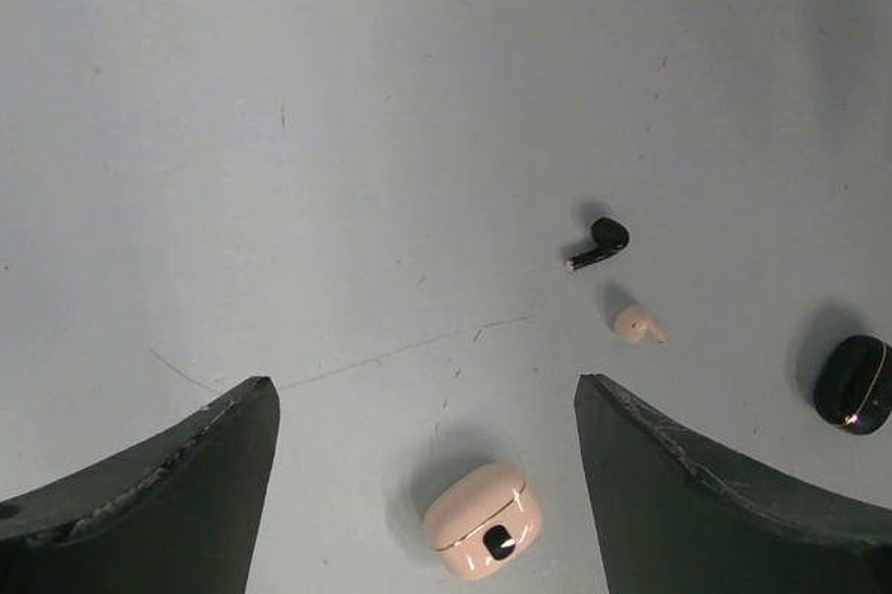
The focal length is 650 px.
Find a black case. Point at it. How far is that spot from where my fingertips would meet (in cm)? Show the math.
Where the fingertips would meet: at (424, 389), depth ≈ 14.9 cm
Black case: at (864, 373), depth ≈ 34.4 cm
Forward = object depth − fingertip depth = 34.4 − 14.9 = 19.5 cm
Right of the fingertips ≈ 23.3 cm
Down from the fingertips ≈ 1.7 cm
Straight-line distance = √(forward² + right² + down²) = √(19.5² + 23.3² + 1.7²) = 30.4 cm
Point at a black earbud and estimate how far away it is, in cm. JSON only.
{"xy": [611, 236], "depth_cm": 30.1}
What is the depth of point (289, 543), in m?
0.29
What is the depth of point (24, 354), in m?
0.25
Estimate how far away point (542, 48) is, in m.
0.29
